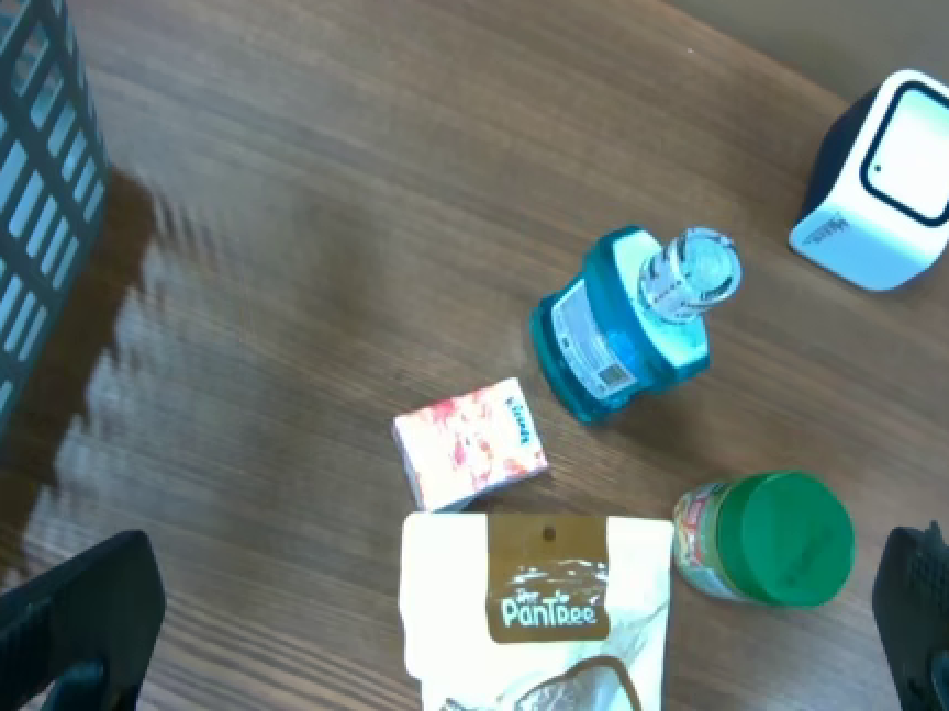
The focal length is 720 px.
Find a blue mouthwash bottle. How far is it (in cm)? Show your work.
Pixel: (616, 325)
Endpoints: (606, 238), (672, 384)
Size in the image = √((672 - 606)² + (384 - 238)²) = 160 px
Real size ≈ 7.2 cm
Depth = focal length × real size / size in the image = 720 × 7.2 / 160 = 32.4 cm
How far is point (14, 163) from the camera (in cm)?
25.2
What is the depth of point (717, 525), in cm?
36.8
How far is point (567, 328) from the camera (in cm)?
38.3
